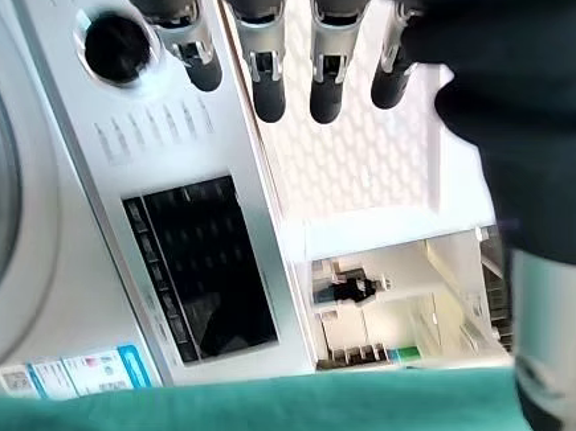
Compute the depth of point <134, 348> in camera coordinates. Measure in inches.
13.5 in.

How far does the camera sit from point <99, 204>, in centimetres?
30.6 cm.

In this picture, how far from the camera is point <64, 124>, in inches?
11.4 in.

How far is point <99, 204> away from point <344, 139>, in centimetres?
18.9 cm.

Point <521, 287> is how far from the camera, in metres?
0.068 m.

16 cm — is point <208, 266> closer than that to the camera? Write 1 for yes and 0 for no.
0

